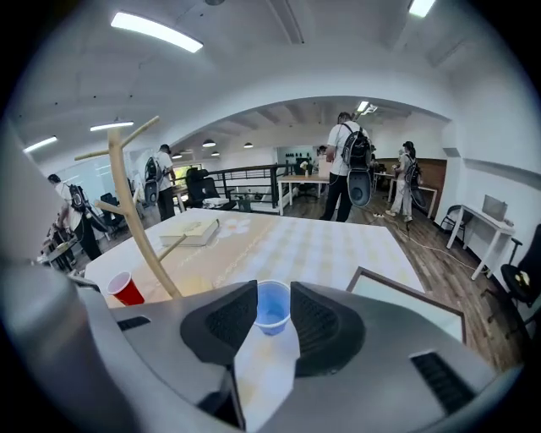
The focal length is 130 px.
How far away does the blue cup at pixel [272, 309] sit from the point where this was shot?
19.6 cm
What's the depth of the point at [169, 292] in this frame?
18.5 cm
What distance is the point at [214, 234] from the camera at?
51.4 cm
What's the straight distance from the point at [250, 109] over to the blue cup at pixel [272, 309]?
339.7 cm
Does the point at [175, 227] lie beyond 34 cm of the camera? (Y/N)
Y
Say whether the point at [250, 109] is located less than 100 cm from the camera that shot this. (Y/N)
N
